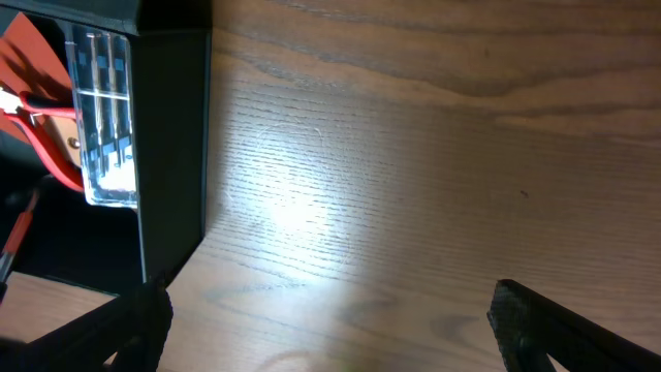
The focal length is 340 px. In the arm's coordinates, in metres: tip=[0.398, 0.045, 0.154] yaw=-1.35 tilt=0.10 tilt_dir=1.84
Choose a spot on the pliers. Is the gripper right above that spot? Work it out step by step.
Pliers: pixel (24, 104)
Going straight down, the gripper lands at: (351, 137)
Error right in the picture ≈ -0.223 m
Error up in the picture ≈ 0.024 m
Picture right, in the arm's axes = (cos(yaw), sin(yaw)) = (cos(-1.35), sin(-1.35)) = (0.219, -0.976)
Picture up, in the arm's axes = (-sin(yaw), cos(yaw)) = (0.976, 0.219)
Move = error right × picture right + error up × picture up = -0.223 × (0.219, -0.976) + 0.024 × (0.976, 0.219) = (-0.025, 0.223) m
New position = tip + move = (0.398, 0.045) + (-0.025, 0.223) = (0.373, 0.268) m
Distance to move = √((-0.025)² + 0.223²) = 0.224 m
Lined up (within 0.02 m)? 0.224 ≥ 0.02, so no
